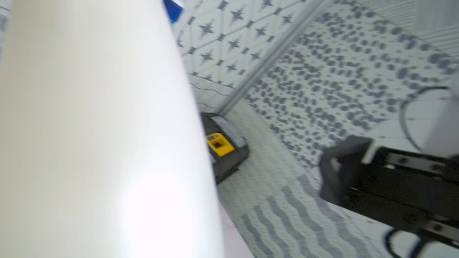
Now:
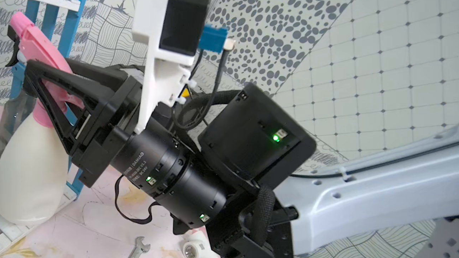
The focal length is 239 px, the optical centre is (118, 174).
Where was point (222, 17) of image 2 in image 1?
[279, 77]
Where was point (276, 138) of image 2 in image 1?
moved
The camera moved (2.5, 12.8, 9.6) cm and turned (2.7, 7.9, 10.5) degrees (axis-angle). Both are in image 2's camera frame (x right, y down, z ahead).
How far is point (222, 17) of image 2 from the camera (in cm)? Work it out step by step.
Same point in image 1: (279, 77)
Lens distortion: small, but non-square pixels can throw off triangulation
Depth ≈ 76.3 cm
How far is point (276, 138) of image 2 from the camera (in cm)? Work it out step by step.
Same point in image 1: it moved, so can't triangulate
Depth ≈ 17.4 cm
